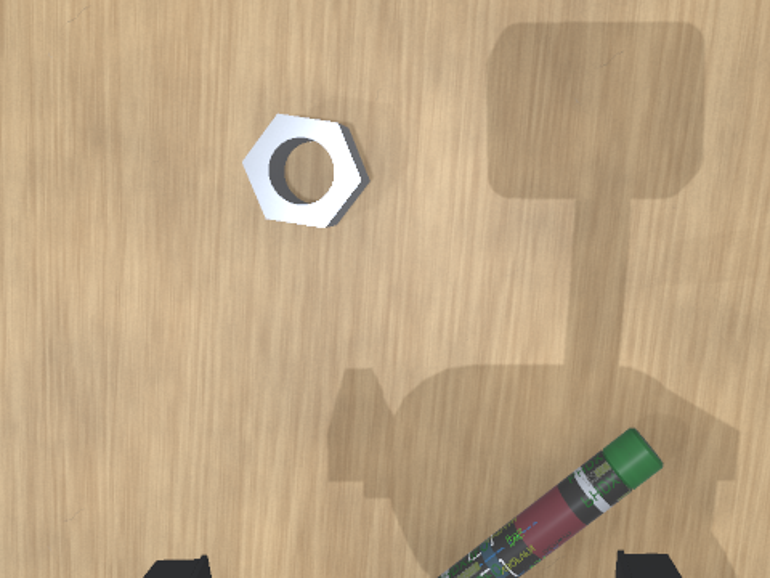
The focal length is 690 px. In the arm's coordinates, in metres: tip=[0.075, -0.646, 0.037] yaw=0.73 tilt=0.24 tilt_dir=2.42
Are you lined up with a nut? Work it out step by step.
Nut: at (273, 175)
Where the gripper would land: (449, 387)
Gap right in the image ≈ -0.053 m
Gap up in the image ≈ 0.073 m
Image right, in the arm's axes = (cos(yaw), sin(yaw)) = (cos(0.73), sin(0.73)) = (0.745, 0.667)
Image up, in the arm's axes = (-sin(yaw), cos(yaw)) = (-0.667, 0.745)
Move = gap right * image right + gap up * image up = -0.053 * (0.745, 0.667) + 0.073 * (-0.667, 0.745) = (-0.088, 0.019) m
Target = tip + move = (0.075, -0.646) + (-0.088, 0.019) = (-0.013, -0.627) m
Length of the move = sqrt((-0.088)^2 + 0.019^2) = 0.090 m
Lined up (within 0.02 m)? 0.090 >= 0.02, so no
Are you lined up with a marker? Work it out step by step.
Marker: at (562, 511)
Where the gripper would land: (449, 387)
Gap right in the image ≈ 0.037 m
Gap up in the image ≈ -0.037 m
Image right, in the arm's axes = (cos(yaw), sin(yaw)) = (cos(0.73), sin(0.73)) = (0.745, 0.667)
Image up, in the arm's axes = (-sin(yaw), cos(yaw)) = (-0.667, 0.745)
Move = gap right * image right + gap up * image up = 0.037 * (0.745, 0.667) + (-0.037) * (-0.667, 0.745) = (0.052, -0.003) m
Target = tip + move = (0.075, -0.646) + (0.052, -0.003) = (0.127, -0.649) m
Length of the move = sqrt(0.052^2 + (-0.003)^2) = 0.052 m
Lined up (within 0.02 m)? 0.052 >= 0.02, so no
